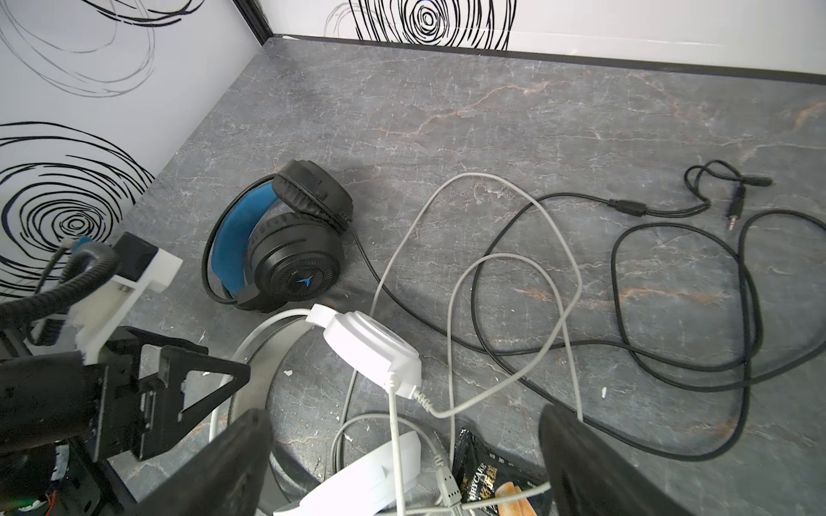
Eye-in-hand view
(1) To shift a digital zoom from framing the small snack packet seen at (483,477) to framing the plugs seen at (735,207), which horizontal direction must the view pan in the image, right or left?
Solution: right
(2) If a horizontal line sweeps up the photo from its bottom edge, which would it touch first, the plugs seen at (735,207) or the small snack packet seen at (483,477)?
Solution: the small snack packet
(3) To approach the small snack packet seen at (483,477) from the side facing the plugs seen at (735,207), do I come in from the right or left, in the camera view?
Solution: right
